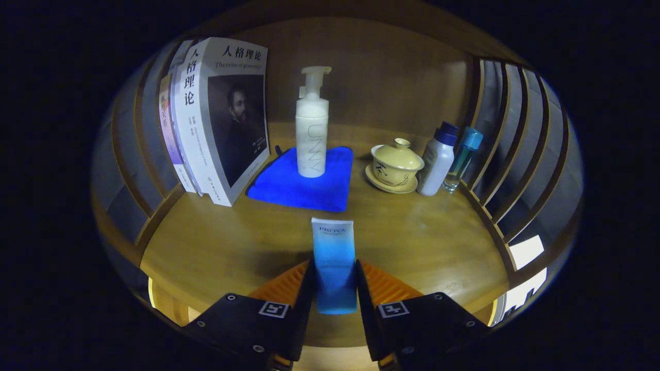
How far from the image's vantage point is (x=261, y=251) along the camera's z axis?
0.518 feet

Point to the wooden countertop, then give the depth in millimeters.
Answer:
(216, 247), 150 millimeters

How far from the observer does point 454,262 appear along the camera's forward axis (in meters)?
0.152

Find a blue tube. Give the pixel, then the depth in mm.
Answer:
(335, 260), 129 mm

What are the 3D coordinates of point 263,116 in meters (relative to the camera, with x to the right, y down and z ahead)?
(-0.122, -0.152, 0.248)

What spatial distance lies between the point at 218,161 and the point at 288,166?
10.9 centimetres

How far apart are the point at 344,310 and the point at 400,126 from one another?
0.325 metres

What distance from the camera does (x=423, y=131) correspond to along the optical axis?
0.915 ft

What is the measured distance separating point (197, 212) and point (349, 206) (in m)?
0.220

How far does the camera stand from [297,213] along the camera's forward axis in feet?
0.672

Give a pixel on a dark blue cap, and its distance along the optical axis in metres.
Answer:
(447,134), 0.180 metres

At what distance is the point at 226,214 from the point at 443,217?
1.015 feet

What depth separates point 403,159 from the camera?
0.697 ft

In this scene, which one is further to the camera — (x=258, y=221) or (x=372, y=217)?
(x=372, y=217)

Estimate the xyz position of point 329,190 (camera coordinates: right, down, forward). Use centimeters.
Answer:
(-0.5, -0.3, 21.7)

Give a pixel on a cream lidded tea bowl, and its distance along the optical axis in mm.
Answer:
[396,164], 211 mm

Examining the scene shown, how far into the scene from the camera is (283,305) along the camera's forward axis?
65mm

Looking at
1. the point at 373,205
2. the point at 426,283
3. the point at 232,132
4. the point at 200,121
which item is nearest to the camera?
the point at 200,121

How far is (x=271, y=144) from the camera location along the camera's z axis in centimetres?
30.6

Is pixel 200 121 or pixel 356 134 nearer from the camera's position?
pixel 200 121

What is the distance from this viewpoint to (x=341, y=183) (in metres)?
0.230

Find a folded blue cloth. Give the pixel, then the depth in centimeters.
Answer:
[303, 185], 21.7 centimeters

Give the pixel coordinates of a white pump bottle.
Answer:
(312, 135)
